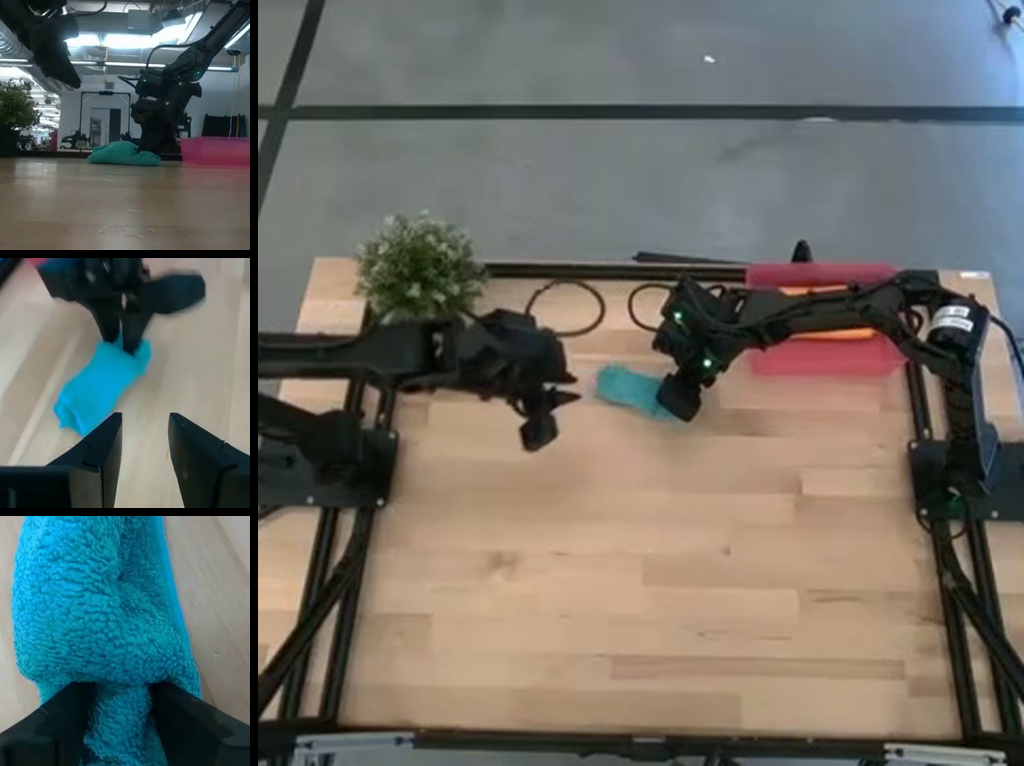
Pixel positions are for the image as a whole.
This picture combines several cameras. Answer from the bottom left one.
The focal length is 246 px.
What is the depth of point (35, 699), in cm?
12.5
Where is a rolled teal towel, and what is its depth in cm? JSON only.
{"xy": [100, 636], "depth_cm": 8.8}
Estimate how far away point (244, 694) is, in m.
0.091
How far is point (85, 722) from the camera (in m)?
0.091
